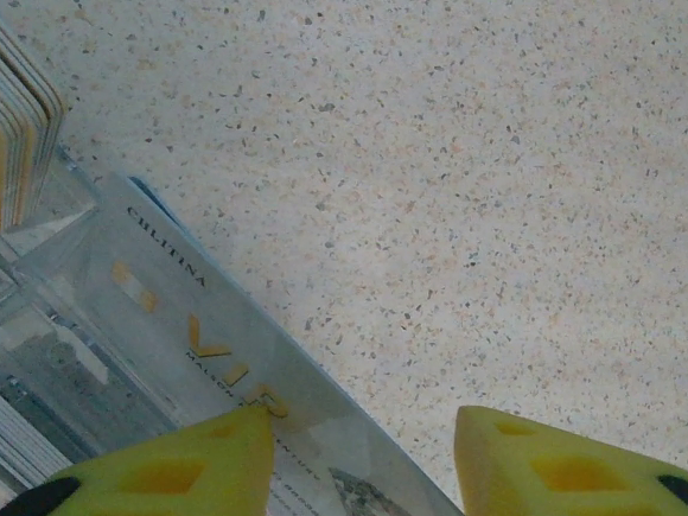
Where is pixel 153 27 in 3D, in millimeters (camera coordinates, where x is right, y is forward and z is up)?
(-76, 185, 92)

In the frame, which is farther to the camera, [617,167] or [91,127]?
[617,167]

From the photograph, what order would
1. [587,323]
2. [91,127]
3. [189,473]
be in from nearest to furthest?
1. [189,473]
2. [91,127]
3. [587,323]

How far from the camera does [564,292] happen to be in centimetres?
24.9

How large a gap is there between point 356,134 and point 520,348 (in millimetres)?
138

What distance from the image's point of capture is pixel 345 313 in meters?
0.212

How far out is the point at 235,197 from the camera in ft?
0.644

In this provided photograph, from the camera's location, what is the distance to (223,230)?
0.195m

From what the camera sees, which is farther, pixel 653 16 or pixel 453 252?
pixel 653 16

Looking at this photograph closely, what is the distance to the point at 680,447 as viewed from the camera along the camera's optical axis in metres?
0.279

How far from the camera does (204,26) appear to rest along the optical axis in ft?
0.627

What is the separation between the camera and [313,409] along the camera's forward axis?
3.46 inches

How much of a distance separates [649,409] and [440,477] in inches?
5.61

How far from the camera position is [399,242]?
219 millimetres

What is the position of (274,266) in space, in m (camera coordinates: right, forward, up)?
(-0.030, 0.201, -0.004)

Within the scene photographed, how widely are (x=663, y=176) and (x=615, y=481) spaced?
10.77 inches

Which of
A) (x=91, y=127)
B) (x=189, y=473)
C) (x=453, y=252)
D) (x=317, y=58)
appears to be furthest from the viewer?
(x=453, y=252)

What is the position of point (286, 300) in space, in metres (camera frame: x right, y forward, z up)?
(-0.025, 0.203, -0.019)

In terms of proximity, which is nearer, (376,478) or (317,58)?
(376,478)

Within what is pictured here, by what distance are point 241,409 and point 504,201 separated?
18.9 cm

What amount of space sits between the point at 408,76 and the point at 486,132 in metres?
0.049

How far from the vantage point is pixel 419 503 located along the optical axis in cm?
8.6

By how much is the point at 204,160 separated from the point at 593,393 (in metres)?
0.239
